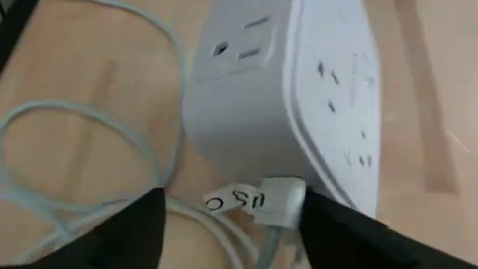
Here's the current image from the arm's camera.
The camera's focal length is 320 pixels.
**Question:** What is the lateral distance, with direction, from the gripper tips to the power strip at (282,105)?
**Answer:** right: 0.009 m

